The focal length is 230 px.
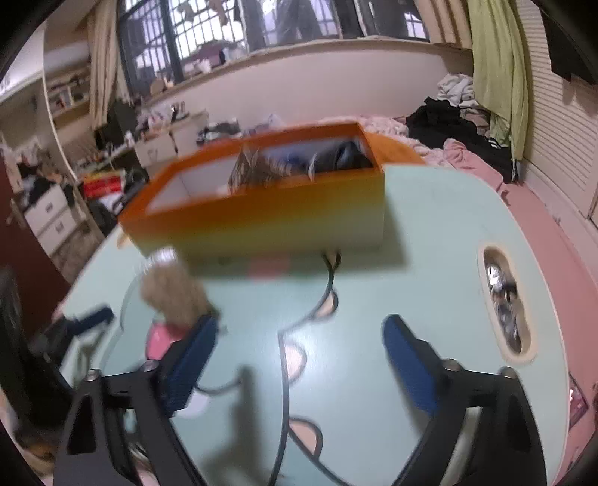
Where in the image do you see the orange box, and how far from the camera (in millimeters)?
(261, 217), 163 millimeters

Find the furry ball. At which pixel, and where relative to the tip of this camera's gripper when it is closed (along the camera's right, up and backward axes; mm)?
(174,295), offset (-86, 9, -11)

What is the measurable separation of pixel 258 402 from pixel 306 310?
0.07m

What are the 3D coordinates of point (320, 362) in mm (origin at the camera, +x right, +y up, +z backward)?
(13, -64, -129)

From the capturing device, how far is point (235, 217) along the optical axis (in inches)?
6.45

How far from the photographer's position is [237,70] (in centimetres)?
110.2

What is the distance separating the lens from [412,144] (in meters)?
0.61

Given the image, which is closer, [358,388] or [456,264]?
[358,388]

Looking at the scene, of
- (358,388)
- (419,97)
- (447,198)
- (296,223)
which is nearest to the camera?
(358,388)

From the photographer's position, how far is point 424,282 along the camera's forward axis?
0.494 ft

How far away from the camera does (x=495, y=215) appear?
17.6cm

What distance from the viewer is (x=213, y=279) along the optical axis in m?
0.19

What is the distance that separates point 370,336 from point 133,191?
1812 mm

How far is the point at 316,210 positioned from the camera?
15.4cm

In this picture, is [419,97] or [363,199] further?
[419,97]

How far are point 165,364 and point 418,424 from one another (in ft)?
0.42

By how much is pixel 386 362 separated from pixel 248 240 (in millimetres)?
135

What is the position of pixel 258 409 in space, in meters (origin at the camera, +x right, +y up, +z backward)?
(-0.024, -0.091, -0.113)

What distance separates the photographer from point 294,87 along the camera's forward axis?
3.751 feet
